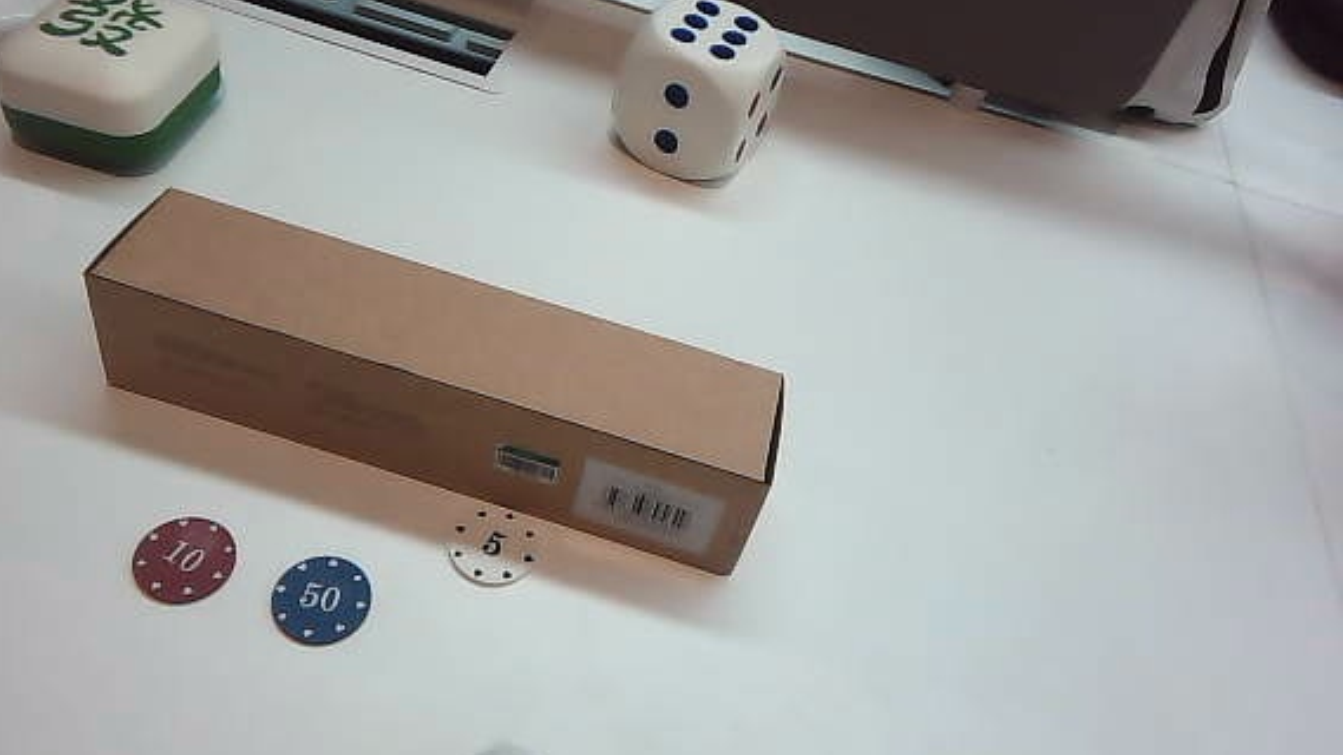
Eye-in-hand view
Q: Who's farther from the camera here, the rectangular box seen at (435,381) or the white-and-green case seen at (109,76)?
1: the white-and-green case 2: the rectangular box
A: 1: the white-and-green case
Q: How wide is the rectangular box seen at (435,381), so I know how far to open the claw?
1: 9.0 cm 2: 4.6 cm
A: 1: 9.0 cm
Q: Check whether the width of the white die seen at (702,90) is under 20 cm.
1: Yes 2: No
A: 1: Yes
